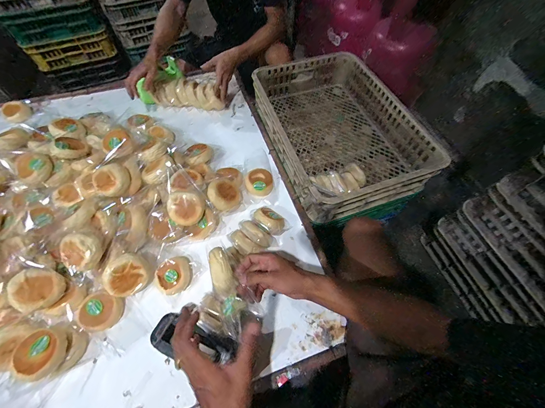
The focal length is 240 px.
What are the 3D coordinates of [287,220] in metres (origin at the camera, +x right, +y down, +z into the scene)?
(0.043, 0.049, 0.710)

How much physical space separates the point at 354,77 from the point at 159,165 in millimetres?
753

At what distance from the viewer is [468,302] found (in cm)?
82.1

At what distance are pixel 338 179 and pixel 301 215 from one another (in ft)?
0.49

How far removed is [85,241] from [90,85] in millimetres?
1249

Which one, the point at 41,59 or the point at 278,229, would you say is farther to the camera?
the point at 41,59

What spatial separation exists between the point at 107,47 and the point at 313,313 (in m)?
1.63

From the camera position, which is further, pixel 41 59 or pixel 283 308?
pixel 41 59

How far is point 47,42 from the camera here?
1159 mm

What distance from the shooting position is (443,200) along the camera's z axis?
768 millimetres

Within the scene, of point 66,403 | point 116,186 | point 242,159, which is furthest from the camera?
point 242,159

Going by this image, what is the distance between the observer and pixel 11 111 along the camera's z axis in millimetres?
897

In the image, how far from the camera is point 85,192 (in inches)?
27.37

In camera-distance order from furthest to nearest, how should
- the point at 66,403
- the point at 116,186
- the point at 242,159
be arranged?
the point at 242,159 > the point at 116,186 > the point at 66,403

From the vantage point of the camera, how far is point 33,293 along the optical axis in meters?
0.53

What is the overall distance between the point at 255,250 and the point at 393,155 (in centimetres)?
58.7

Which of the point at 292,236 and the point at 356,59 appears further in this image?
the point at 356,59

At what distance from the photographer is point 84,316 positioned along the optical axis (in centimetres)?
56.0

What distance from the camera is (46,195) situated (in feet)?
2.29

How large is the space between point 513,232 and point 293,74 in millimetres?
855

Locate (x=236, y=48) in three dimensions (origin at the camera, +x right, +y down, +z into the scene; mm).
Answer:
(-124, -535, 831)

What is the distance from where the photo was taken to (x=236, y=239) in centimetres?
60.0

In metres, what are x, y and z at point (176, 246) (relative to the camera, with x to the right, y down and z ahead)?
(-0.266, 0.118, 0.668)
